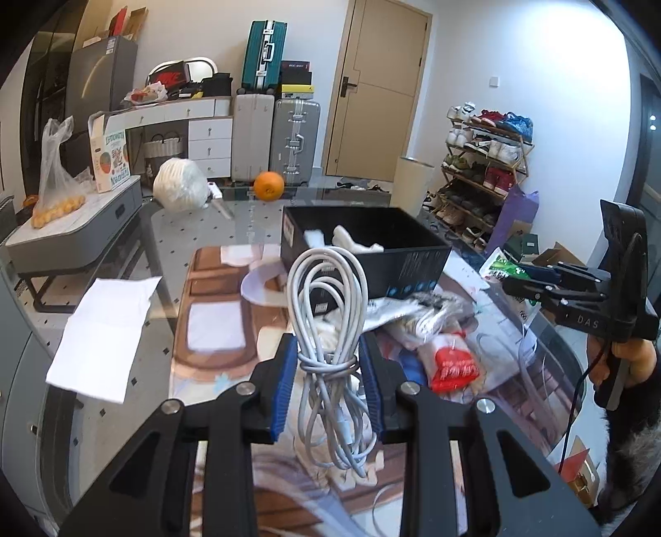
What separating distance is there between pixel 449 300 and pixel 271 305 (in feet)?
0.64

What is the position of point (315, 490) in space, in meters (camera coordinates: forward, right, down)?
(0.124, -0.010, 0.144)

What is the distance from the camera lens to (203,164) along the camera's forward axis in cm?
165.3

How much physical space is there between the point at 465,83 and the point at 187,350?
2.58 m

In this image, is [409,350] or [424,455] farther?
[409,350]

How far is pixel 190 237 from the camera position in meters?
0.35

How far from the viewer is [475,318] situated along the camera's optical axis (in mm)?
294

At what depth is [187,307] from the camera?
23.9cm

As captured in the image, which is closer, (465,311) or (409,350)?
(409,350)

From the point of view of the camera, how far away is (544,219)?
3.836ft

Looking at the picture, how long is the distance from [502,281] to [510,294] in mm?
15

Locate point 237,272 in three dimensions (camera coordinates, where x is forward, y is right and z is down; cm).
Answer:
(30.0, -11.4, -0.2)

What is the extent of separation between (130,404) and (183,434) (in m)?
0.16

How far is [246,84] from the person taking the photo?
4.592 ft

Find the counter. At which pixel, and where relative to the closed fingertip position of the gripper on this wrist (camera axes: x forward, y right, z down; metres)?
(165, 231), offset (0.230, -0.276, -0.107)

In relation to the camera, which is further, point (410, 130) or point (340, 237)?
point (410, 130)

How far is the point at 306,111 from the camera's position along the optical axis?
159.6 centimetres

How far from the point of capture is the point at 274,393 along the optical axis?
7.6 centimetres

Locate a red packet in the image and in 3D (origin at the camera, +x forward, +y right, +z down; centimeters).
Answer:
[455,364], at (20.1, 11.4, 8.1)
